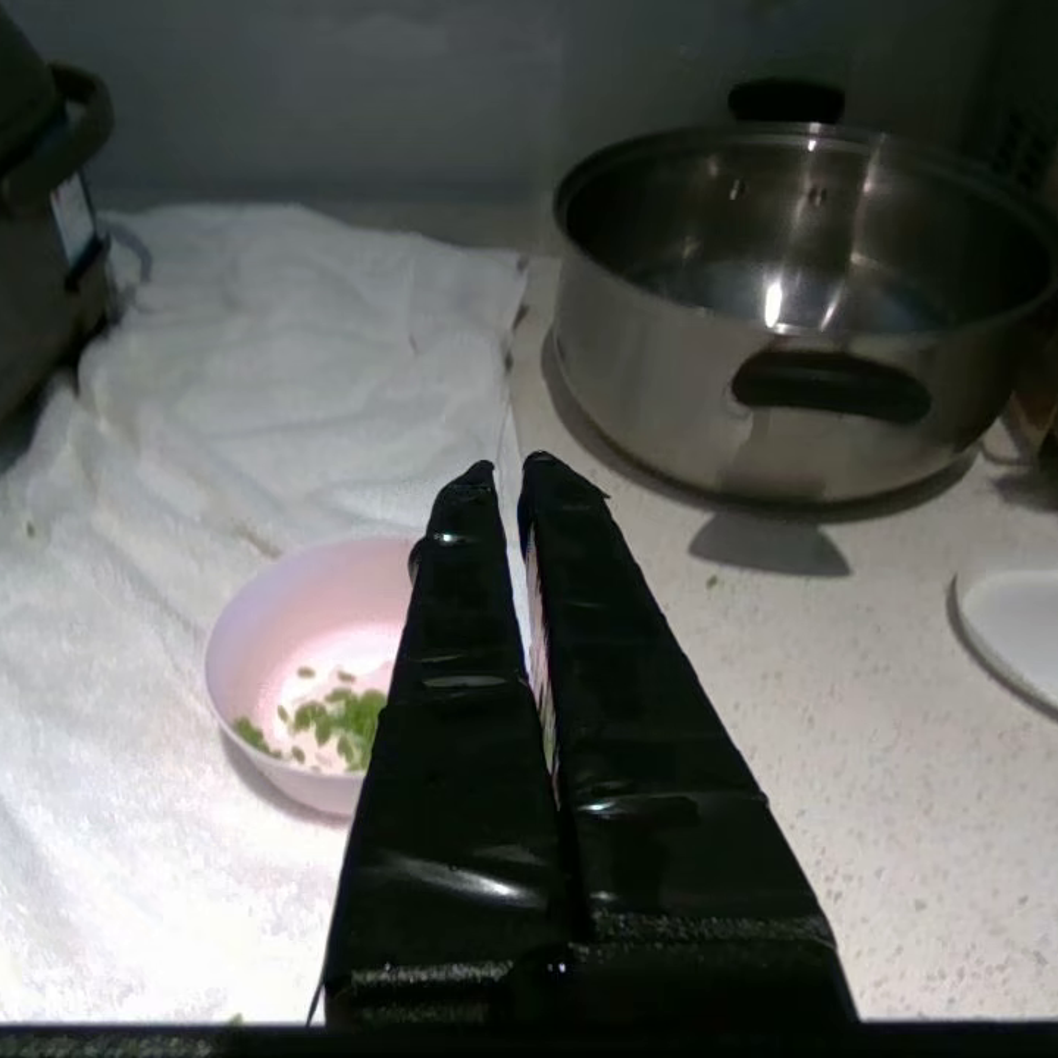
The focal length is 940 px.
### Does the pot at column 820, row 276 surpass 10 cm in width? (yes/no)
Yes.

### Is the bowl at column 304, row 637 nearer the camera than the pot at column 820, row 276, or is it the reverse?
The bowl.

